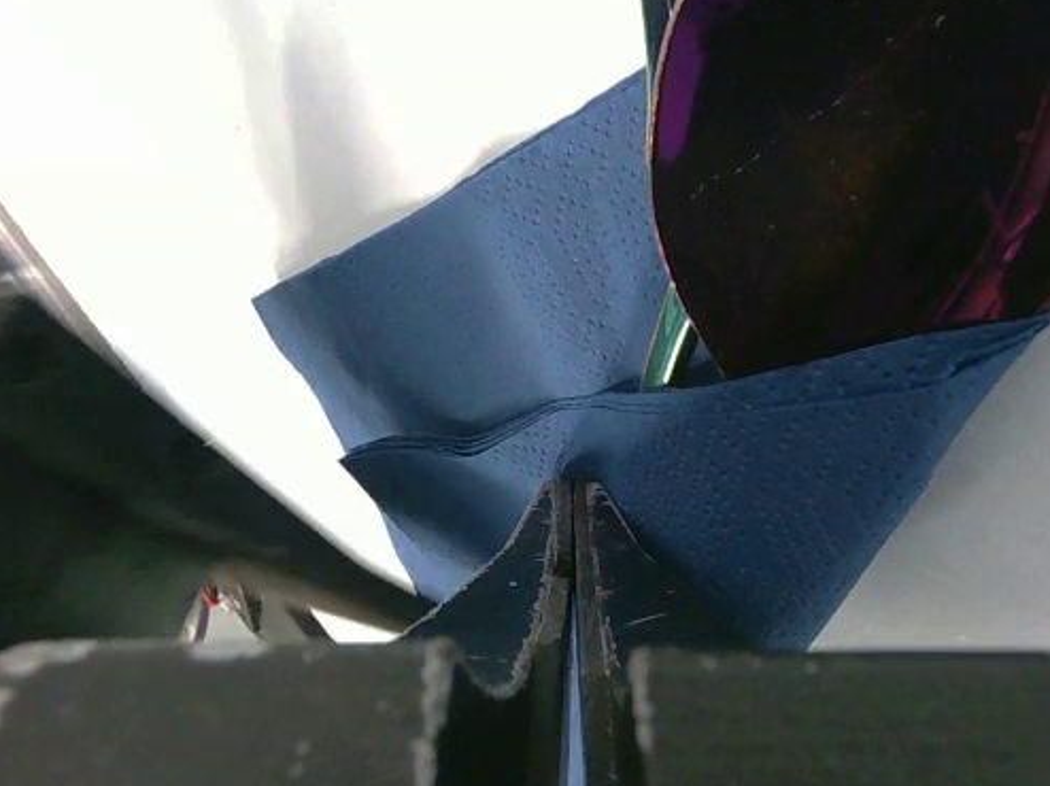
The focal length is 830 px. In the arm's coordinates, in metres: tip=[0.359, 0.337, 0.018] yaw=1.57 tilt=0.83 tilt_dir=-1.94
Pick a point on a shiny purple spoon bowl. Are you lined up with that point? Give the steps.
Shiny purple spoon bowl: pixel (906, 75)
Spot straight below the gripper: (608, 474)
Offset right in the picture ~ 0.046 m
Offset up in the picture ~ 0.082 m
Picture right, in the arm's axes = (cos(yaw), sin(yaw)) = (cos(1.57), sin(1.57)) = (0.001, 1.000)
Picture up, in the arm's axes = (-sin(yaw), cos(yaw)) = (-1.000, 0.001)
Move = offset right * picture right + offset up * picture up = 0.046 * (0.001, 1.000) + 0.082 * (-1.000, 0.001) = (-0.082, 0.046) m
Goal = tip + move = (0.359, 0.337) + (-0.082, 0.046) = (0.277, 0.383) m
Distance to move = sqrt((-0.082)**2 + 0.046**2) = 0.094 m
Lined up (within 0.02 m)? 0.094 >= 0.02, so no
